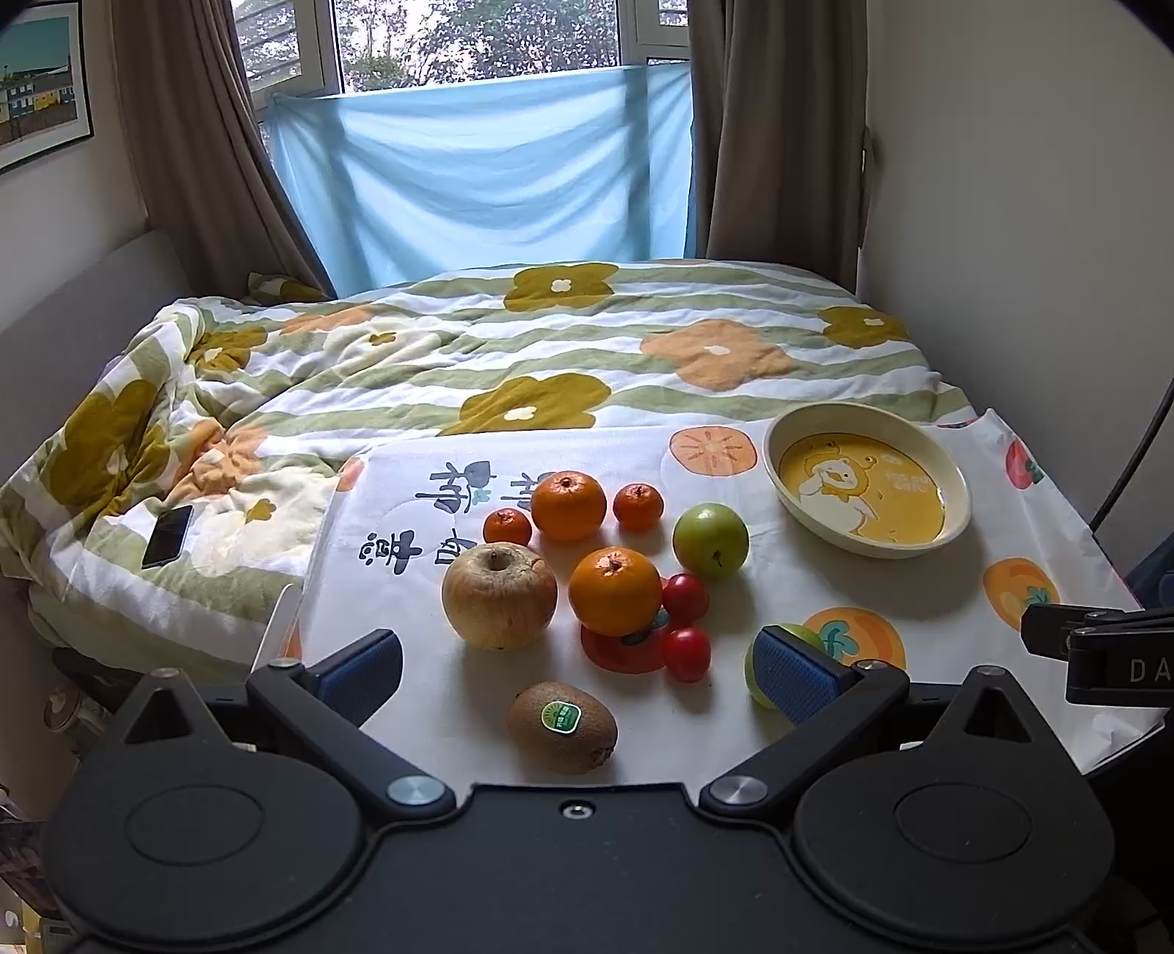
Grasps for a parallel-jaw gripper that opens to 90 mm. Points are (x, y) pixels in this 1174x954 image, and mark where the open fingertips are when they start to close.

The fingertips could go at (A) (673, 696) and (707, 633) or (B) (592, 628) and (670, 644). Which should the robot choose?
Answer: A

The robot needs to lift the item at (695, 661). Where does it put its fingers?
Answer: [[643, 655], [723, 669]]

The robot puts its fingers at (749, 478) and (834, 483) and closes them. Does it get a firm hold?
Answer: Yes

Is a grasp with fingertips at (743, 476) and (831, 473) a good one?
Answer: Yes

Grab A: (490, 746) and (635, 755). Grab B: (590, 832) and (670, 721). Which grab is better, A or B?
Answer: A

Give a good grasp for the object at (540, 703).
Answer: [[501, 702], [630, 772]]

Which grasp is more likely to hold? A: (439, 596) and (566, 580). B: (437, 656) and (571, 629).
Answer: A

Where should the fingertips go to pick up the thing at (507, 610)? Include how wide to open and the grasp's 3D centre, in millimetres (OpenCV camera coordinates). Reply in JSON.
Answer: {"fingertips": [[435, 618], [568, 583]], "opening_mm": 90, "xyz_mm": [-49, 59, 350]}

